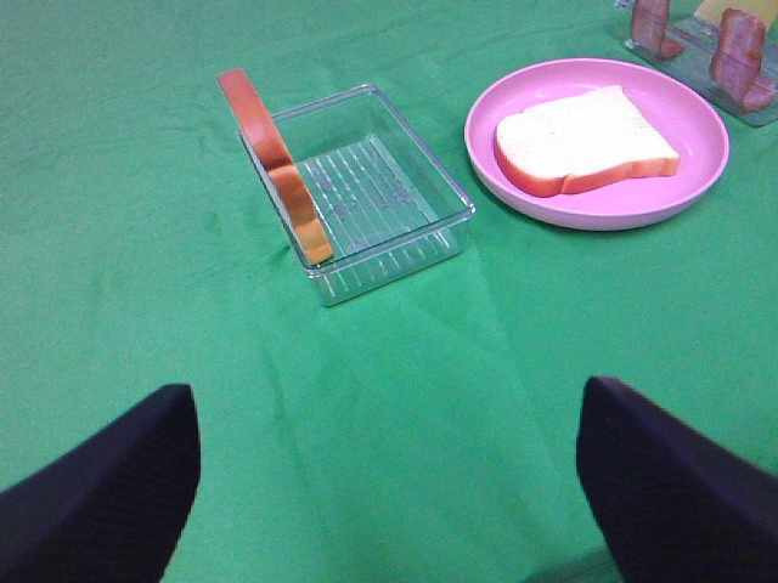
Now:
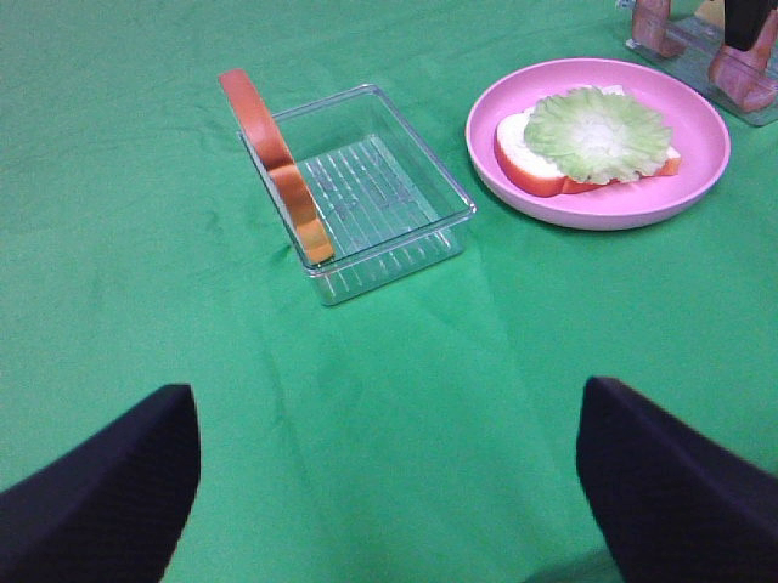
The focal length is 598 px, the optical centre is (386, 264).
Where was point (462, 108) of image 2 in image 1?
[461, 108]
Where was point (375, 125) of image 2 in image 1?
[374, 126]
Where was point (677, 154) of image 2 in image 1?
[676, 155]
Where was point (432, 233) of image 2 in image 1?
[431, 234]
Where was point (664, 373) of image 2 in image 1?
[663, 373]
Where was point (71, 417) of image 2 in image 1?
[71, 417]
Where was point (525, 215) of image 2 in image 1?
[524, 215]
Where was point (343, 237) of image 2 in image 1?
[342, 238]
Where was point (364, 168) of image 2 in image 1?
[363, 168]
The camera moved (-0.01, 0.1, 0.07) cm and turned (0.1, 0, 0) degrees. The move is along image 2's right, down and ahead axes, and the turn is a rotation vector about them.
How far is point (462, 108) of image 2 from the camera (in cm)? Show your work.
Same point in image 1: (461, 108)
Lens distortion: small
With the camera's turn undone = (461, 108) rotated by (-0.1, 0, 0) degrees = (461, 109)
Disparity in x = 461 - 462 = -1 px, too small to triangulate
Depth by eye ≈ 59.2 cm
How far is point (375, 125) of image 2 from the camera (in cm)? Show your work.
Same point in image 1: (374, 126)
Lens distortion: small
With the camera's turn undone = (374, 126) rotated by (-0.1, 0, 0) degrees = (374, 127)
Disparity in y = 127 - 125 = 2 px, too small to triangulate
Depth by eye ≈ 56.8 cm
